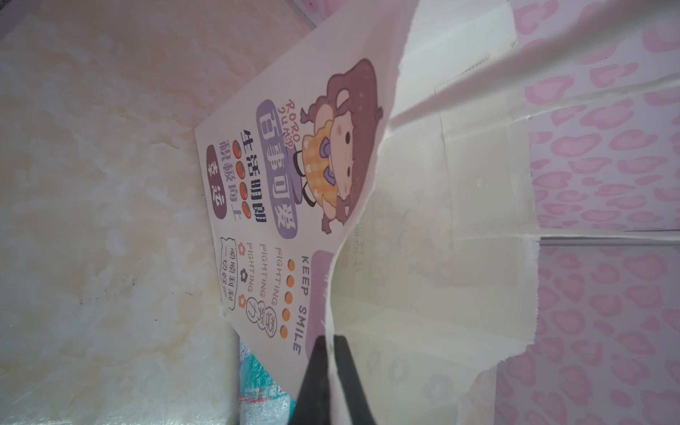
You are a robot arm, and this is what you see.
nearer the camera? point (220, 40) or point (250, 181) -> Point (250, 181).
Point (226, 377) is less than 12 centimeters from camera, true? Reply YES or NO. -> NO.
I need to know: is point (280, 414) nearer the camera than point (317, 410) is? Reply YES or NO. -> NO.
